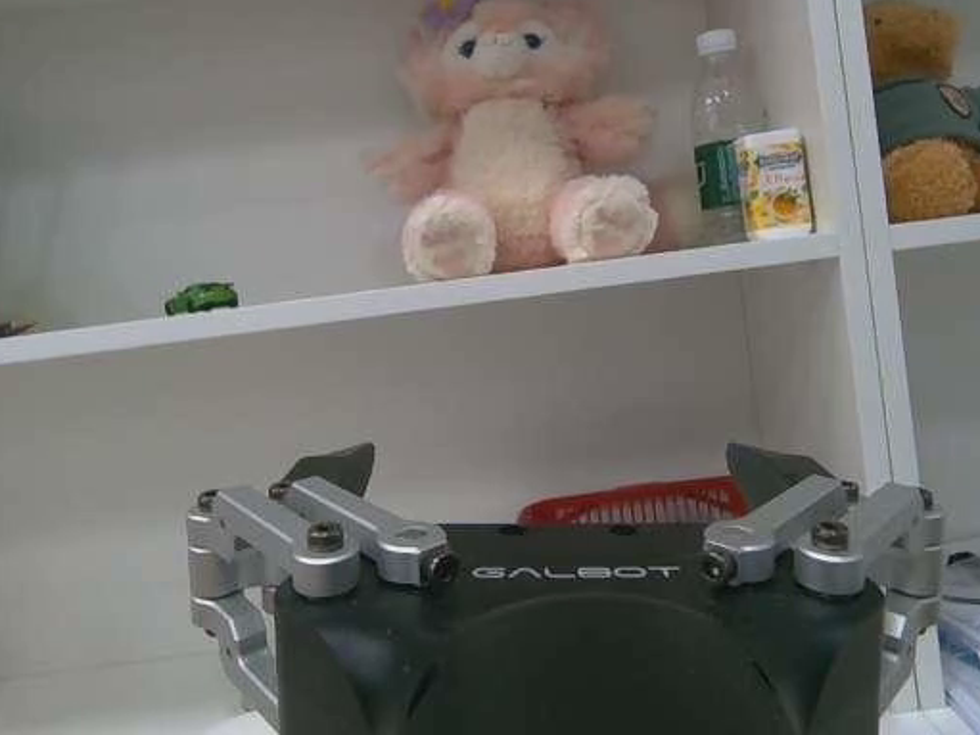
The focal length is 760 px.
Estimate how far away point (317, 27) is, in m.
0.760
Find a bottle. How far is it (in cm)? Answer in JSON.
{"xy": [729, 112], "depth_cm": 62.1}
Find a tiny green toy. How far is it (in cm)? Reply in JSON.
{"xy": [210, 294], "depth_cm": 61.3}
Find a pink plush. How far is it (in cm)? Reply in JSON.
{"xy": [503, 189], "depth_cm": 61.7}
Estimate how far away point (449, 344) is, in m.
0.767
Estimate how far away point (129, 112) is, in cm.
76.3
